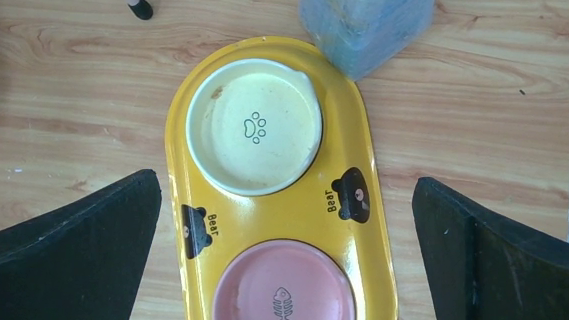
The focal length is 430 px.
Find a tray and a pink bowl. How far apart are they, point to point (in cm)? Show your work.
Tray: pixel (225, 221), depth ≈ 40.0 cm
Pink bowl: pixel (283, 314), depth ≈ 40.5 cm
Difference in the image plane ≈ 10.4 cm
Depth difference = 40.5 - 40.0 = 0.5 cm
Distance = √(difference in the image plane² + depth difference²) = √(10.4² + 0.5²) = 10.4 cm
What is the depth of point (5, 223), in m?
0.47
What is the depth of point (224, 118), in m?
0.42
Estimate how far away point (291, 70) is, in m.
0.40
